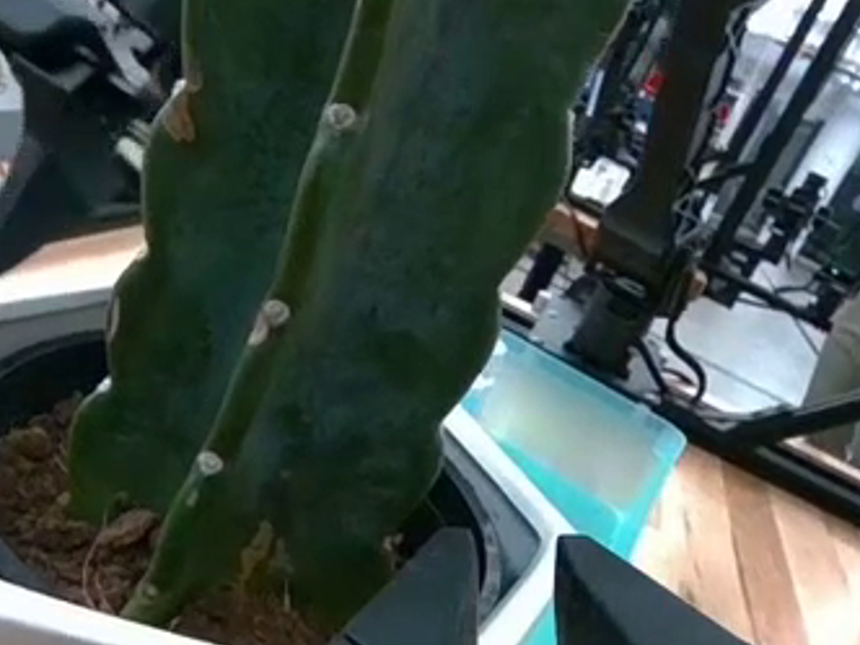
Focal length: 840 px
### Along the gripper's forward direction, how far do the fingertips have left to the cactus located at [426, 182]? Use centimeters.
4.5 centimeters or so.

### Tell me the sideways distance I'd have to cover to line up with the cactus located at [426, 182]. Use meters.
Should be 0.014 meters to the left.

